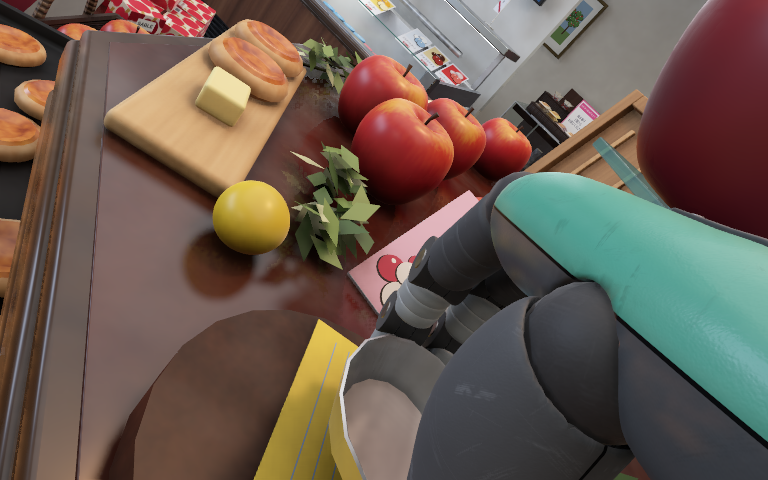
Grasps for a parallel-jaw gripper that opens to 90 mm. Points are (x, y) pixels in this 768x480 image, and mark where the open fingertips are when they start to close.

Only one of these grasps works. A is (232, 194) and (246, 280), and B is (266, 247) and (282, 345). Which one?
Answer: A

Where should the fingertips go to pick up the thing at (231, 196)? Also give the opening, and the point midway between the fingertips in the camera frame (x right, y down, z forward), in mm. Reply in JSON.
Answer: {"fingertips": [[176, 184], [300, 284]], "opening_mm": 90, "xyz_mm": [-83, -3, 295]}

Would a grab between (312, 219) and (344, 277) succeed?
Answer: Yes

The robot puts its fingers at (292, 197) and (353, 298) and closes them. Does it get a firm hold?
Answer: Yes

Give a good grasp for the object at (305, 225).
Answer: [[316, 214], [355, 282]]

